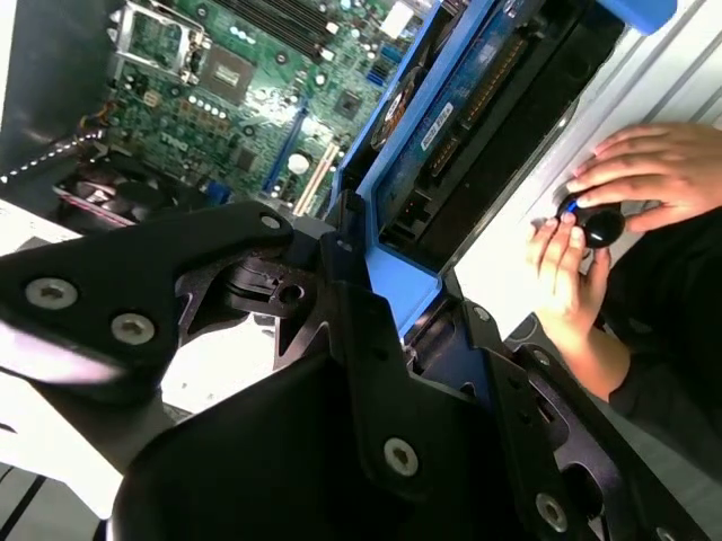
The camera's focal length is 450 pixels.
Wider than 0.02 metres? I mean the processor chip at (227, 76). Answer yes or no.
Yes.
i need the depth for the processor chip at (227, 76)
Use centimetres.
Approximately 40.1 centimetres.
